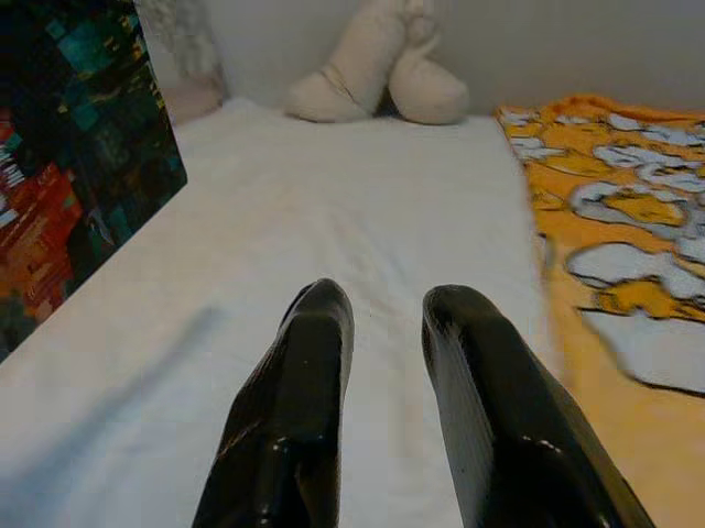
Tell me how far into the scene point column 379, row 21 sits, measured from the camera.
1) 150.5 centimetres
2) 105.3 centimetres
2)
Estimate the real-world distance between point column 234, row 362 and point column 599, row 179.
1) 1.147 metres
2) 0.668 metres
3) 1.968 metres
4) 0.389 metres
2)
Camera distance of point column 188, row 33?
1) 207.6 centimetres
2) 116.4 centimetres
2)
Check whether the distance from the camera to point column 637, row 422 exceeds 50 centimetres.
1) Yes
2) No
2)
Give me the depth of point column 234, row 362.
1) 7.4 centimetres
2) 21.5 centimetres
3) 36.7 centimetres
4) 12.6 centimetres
3)
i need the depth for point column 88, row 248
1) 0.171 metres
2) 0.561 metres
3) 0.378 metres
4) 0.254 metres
4)
